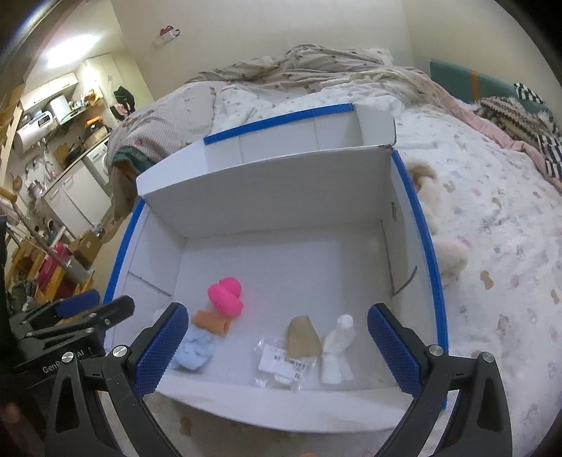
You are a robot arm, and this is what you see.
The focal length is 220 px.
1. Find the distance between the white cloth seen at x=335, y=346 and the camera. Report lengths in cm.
20.0 cm.
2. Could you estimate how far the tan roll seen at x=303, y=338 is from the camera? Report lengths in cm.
It's about 21.4 cm away.
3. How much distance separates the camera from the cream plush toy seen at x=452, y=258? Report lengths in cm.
The camera is 19.2 cm from the cream plush toy seen at x=452, y=258.
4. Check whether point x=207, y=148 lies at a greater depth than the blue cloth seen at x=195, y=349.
Yes
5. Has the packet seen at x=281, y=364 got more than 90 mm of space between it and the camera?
Yes
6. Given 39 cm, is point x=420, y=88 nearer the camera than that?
No
